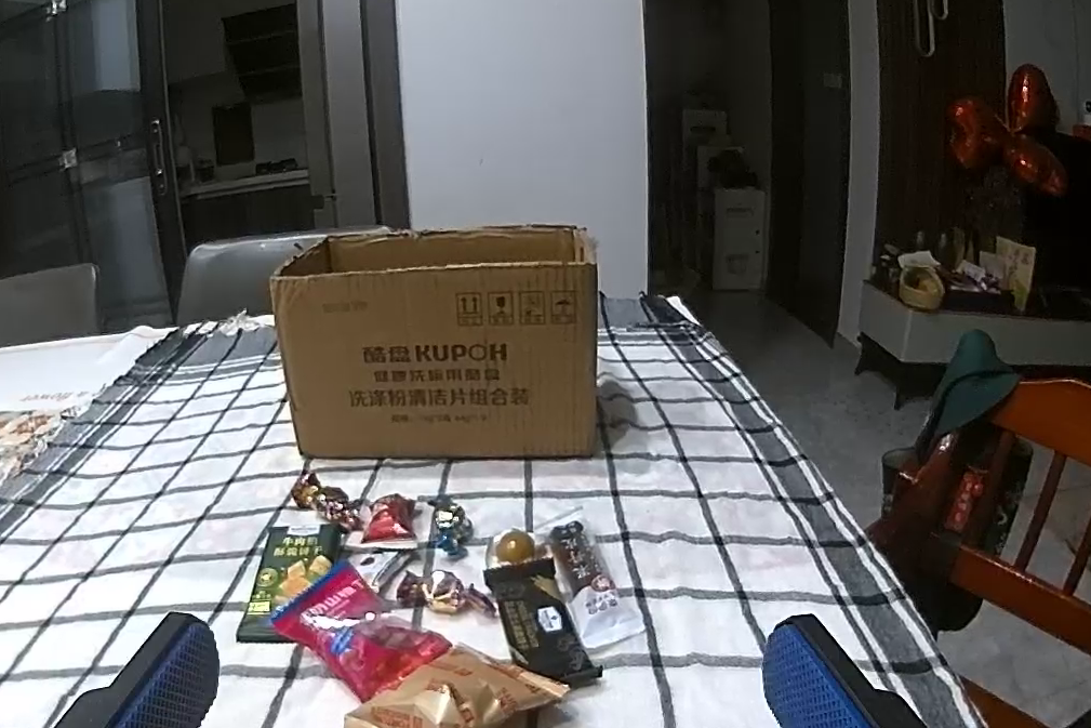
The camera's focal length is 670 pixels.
> Would a small pan to the right move the green packet at (x=297, y=555) closer to the edge of the picture?
yes
> To put the green packet at (x=297, y=555) at the image centre by sliding the object itself, should it move right or left?
right
> Once the picture is rotated 180 degrees, which would have the larger top-origin y pixel value, the green packet at (x=297, y=555) or the gold packet at (x=424, y=722)?
the green packet
